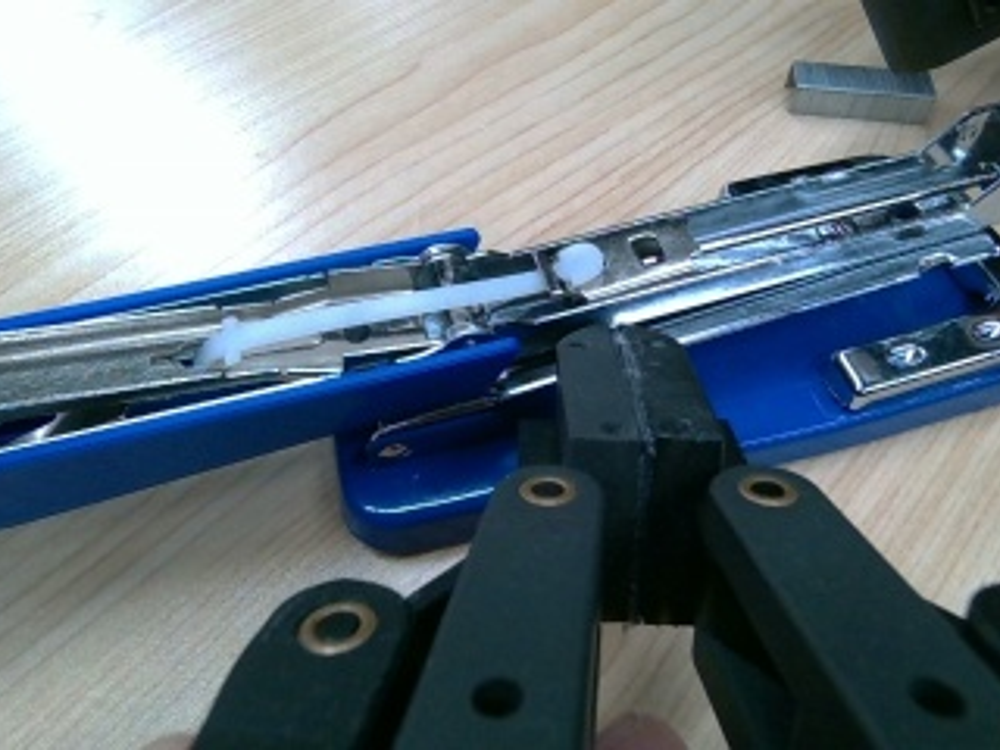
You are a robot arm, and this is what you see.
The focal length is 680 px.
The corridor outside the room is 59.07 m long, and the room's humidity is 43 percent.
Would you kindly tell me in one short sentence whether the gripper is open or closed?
The gripper is closed.

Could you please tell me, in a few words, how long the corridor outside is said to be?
59.07 m long

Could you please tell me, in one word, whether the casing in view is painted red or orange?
Blue

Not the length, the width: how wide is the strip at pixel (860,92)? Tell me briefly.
Around 0.5 inches across.

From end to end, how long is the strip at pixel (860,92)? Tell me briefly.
Roughly 1.5 inches at its longest.

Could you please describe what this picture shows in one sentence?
A black gripper is in front of an opened blue and silver stapler with a white plastic strip inside, resting on a light wood-grain surface with a block of staples behind it.

